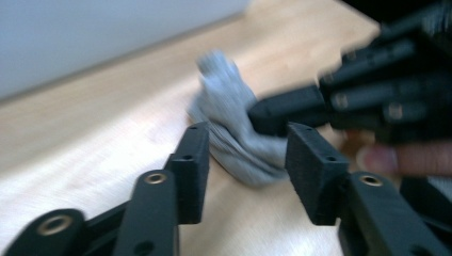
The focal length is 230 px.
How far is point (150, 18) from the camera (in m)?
0.166
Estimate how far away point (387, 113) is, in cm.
9.8
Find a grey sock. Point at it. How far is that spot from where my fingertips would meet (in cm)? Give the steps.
Where the fingertips would meet: at (245, 143), depth ≈ 11.4 cm
Grey sock: at (248, 152), depth ≈ 12.5 cm
Ahead = object depth − fingertip depth = 12.5 − 11.4 = 1.1 cm
Right of the fingertips ≈ 0.3 cm
Down from the fingertips ≈ 0.5 cm
Distance = √(ahead² + right² + down²) = √(1.1² + 0.3² + 0.5²) = 1.2 cm
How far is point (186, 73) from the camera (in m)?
0.181
